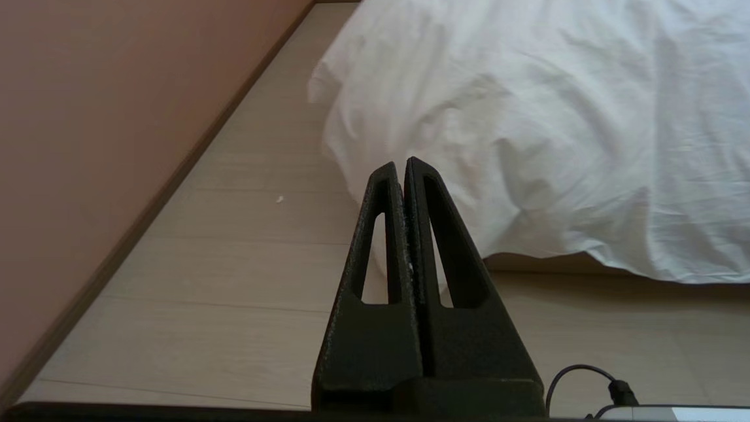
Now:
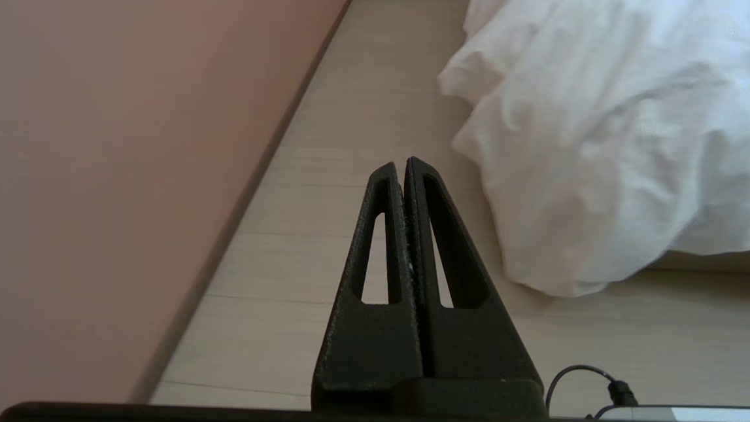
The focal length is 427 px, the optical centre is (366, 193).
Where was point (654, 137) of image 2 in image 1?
[456, 144]
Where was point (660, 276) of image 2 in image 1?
[535, 278]
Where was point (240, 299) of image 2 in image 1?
[131, 300]
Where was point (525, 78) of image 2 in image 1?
[358, 88]
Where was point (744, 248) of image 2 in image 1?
[568, 251]
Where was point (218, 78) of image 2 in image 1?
[117, 87]
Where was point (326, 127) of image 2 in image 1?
[255, 132]
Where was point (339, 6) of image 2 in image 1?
[294, 11]
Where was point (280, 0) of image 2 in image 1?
[207, 9]
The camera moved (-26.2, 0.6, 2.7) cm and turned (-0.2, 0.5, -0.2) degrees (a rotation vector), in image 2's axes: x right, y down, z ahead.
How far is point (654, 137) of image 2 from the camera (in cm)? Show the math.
Match in image 1: (456, 144)
Lens distortion: small
With the camera's turn undone = (456, 144) rotated by (0.2, -0.5, 0.2) degrees = (452, 143)
Disparity in x = 452 - 654 = -202 px
Pixels from centre = 452 - 366 = 86 px
Depth = (focal length * move right - pixels from centre * move ahead) / disparity = (427 * (-26.2) - 86 * 2.7) / (-202) = (-11187.4 - 232.2) / (-202) = -11419.6 / (-202) = 56.5 cm
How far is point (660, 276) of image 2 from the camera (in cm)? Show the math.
Match in image 1: (535, 278)
Lens distortion: small
With the camera's turn undone = (535, 278) rotated by (0.2, -0.5, 0.2) degrees = (530, 277)
Disparity in x = 530 - 660 = -130 px
Pixels from centre = 530 - 366 = 164 px
Depth = (focal length * move right - pixels from centre * move ahead) / disparity = (427 * (-26.2) - 164 * 2.7) / (-130) = (-11187.4 - 442.8) / (-130) = -11630.2 / (-130) = 89.5 cm
